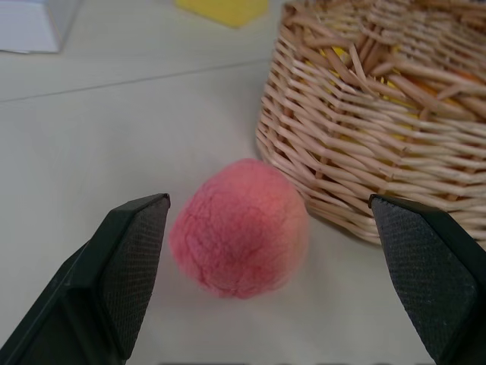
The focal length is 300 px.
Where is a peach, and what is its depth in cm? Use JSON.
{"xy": [241, 229], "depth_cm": 12.6}
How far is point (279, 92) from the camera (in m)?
0.183
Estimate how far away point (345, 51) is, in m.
0.133
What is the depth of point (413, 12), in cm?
27.0
